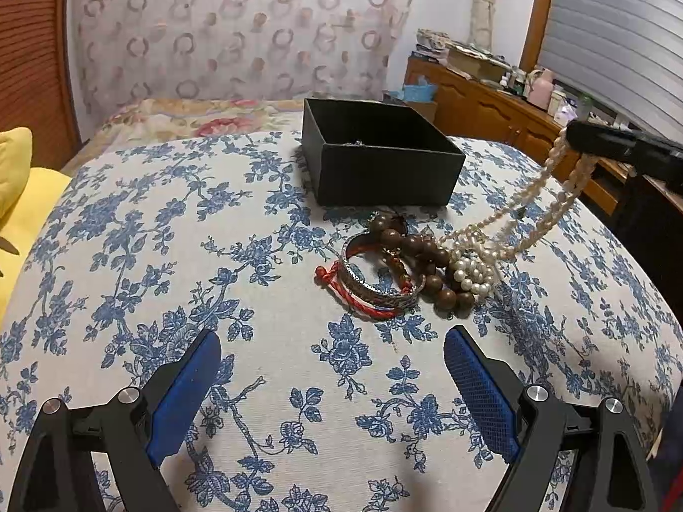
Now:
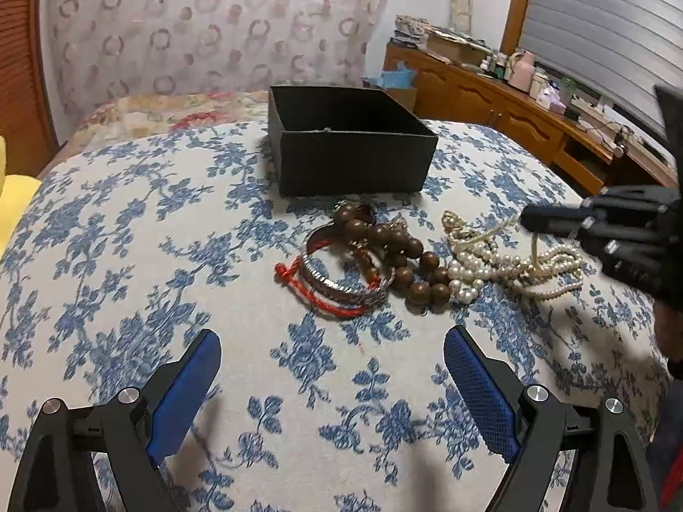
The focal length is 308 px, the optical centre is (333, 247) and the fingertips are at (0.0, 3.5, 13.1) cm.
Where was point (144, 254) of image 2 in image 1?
[185, 251]
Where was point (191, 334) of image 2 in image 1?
[235, 328]
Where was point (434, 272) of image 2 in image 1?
[459, 280]
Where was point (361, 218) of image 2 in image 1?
[395, 228]
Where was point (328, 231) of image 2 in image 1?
[363, 239]
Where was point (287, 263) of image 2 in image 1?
[326, 267]
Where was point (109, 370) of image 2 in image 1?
[151, 360]
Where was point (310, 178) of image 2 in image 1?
[344, 189]
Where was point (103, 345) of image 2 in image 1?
[144, 336]
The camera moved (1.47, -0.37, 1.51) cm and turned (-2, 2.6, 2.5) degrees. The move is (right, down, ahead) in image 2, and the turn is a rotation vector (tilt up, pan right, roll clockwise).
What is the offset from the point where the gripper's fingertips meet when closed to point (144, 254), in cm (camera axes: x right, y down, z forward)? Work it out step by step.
Same point in image 1: (185, 251)
Lens distortion: too large to triangulate
Estimated depth ≈ 17.8 cm
Right of the camera ≈ -12.7 cm
Down from the camera ≈ 0.4 cm
From the fingertips = (right, down, depth) - fingertips = (-12.7, 0.4, 17.8) - (0.0, 3.5, 13.1) = (-12.7, -3.1, 4.7) cm
Between the fingers? no
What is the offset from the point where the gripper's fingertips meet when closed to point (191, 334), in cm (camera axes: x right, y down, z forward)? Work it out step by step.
Same point in image 1: (235, 328)
Lens distortion: too large to triangulate
Estimated depth ≈ 14.5 cm
Right of the camera ≈ -7.5 cm
Down from the camera ≈ 4.6 cm
From the fingertips = (right, down, depth) - fingertips = (-7.5, 4.6, 14.5) - (0.0, 3.5, 13.1) = (-7.5, 1.1, 1.4) cm
Between the fingers? no
